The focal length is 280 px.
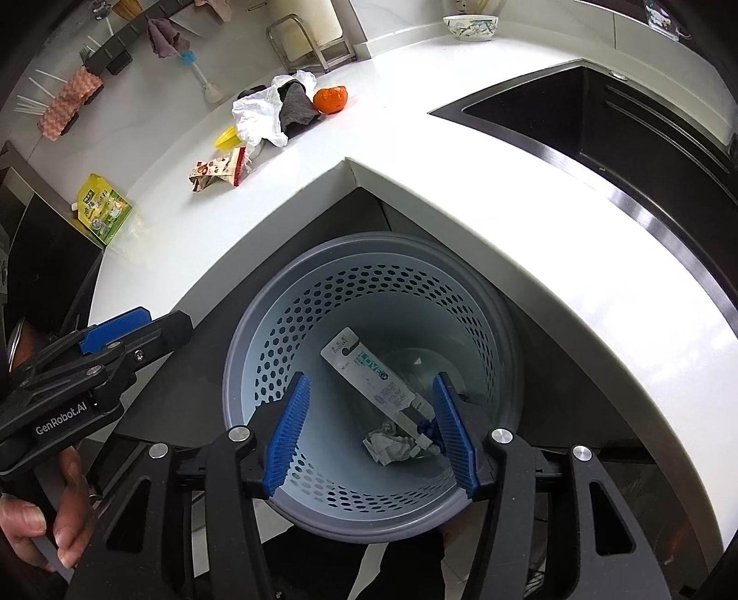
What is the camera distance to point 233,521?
0.144ft

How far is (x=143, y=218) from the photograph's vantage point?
400mm

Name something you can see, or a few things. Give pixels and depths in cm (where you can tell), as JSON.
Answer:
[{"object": "black sink", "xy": [599, 114]}, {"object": "crumpled paper ball", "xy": [390, 444], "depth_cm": 37.2}, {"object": "yellow-green packet", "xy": [103, 208]}, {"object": "bowl", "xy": [469, 20]}, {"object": "white plastic bag", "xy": [257, 114], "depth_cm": 28.7}, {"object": "orange peel", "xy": [330, 99], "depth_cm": 26.1}]

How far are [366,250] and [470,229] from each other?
0.425 feet

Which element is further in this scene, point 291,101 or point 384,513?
point 291,101

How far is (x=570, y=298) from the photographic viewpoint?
0.115 meters

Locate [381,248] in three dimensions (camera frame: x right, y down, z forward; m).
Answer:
(0.010, -0.061, 0.257)

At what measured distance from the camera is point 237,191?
0.266m

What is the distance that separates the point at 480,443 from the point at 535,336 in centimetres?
13.6

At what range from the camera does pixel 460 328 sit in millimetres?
292

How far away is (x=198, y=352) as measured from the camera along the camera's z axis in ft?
0.907

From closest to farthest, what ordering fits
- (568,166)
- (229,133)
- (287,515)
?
1. (568,166)
2. (287,515)
3. (229,133)

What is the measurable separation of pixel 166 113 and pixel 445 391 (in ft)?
2.652

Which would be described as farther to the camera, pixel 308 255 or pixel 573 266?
pixel 308 255

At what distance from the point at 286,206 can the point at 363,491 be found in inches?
11.26

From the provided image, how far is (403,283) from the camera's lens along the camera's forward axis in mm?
299

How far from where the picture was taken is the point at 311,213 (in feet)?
0.807

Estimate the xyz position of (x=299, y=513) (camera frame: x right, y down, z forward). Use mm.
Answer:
(-57, 158, 181)
